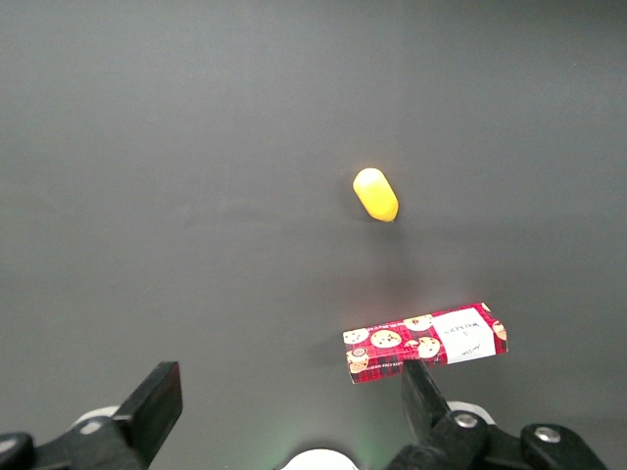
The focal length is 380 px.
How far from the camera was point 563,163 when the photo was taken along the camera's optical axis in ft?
1.874

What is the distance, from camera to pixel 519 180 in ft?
1.895

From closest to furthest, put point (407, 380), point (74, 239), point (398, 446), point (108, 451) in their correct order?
1. point (108, 451)
2. point (407, 380)
3. point (74, 239)
4. point (398, 446)

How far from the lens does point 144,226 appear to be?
23.47 inches

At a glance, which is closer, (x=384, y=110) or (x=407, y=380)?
(x=407, y=380)

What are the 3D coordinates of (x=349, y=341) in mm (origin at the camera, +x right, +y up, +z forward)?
(53, -162, 608)

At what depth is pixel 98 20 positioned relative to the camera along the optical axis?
1.724 feet

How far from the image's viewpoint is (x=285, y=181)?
0.579m

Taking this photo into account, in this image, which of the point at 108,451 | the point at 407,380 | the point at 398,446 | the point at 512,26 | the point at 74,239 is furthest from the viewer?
the point at 398,446

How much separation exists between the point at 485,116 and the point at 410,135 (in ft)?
0.365

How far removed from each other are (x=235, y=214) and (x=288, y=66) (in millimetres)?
231

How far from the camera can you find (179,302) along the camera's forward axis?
626 millimetres

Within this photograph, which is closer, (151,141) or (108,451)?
(108,451)

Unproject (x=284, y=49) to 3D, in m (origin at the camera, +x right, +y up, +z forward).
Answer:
(-0.044, 0.268, 0.531)

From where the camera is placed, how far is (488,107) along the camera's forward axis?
552 millimetres

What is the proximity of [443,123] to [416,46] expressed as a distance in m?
0.114

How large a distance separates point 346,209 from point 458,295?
0.233 metres

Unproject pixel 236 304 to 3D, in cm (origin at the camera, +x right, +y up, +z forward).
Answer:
(-13.1, -10.6, 62.7)

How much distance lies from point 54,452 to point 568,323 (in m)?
0.729

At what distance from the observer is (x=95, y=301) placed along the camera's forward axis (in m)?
0.625

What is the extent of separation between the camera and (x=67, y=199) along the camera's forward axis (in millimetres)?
585

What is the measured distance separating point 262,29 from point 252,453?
71.5 centimetres
